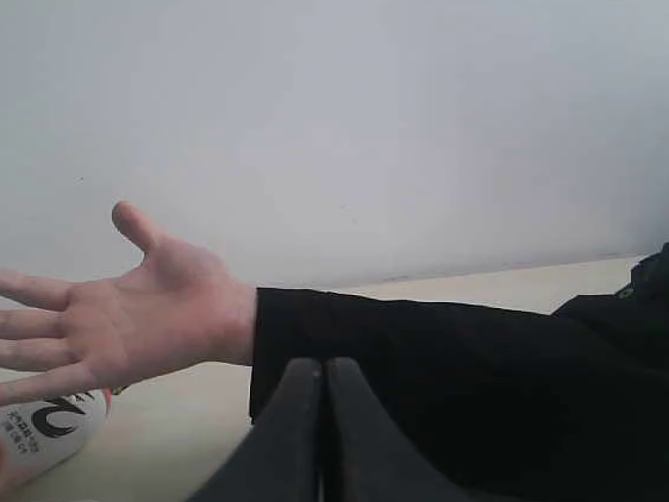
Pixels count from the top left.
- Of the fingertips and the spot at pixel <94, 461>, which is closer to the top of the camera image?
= the fingertips
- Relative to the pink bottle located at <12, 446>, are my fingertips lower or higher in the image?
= higher
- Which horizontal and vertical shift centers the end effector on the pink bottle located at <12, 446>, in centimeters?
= left: 21.3, then down: 21.0
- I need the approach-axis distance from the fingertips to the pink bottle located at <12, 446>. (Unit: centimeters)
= 24.1
